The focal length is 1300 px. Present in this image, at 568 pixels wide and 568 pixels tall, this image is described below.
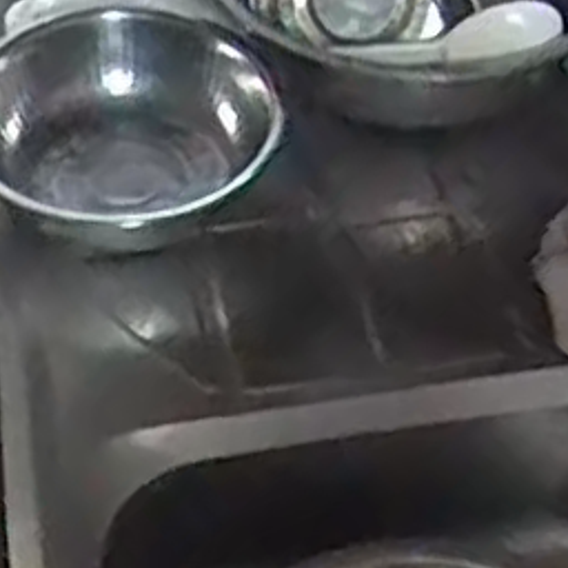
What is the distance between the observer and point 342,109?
1065mm

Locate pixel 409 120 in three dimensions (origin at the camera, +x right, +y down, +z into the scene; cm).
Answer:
(10.0, -13.0, 105.2)

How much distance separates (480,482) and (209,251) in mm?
293

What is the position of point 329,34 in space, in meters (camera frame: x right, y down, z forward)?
(0.036, -0.201, 1.057)

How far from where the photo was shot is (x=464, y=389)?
35.31 inches

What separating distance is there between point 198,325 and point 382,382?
0.473ft

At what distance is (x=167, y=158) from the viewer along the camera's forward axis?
1.046 meters

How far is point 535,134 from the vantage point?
1.088 m

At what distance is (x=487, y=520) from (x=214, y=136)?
382 mm

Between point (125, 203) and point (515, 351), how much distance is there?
32.8cm

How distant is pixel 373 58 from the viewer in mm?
1044

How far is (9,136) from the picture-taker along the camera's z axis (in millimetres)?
989

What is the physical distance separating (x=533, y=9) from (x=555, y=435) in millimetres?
329

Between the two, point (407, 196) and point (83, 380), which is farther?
point (407, 196)

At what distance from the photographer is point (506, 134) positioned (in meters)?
1.084

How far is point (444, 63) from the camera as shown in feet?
3.412

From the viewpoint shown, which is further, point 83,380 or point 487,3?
point 487,3

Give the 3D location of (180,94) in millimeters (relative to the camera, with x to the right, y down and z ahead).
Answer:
(-83, -151, 1039)

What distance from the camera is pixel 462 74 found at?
1.063m

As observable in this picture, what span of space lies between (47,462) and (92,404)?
0.202ft
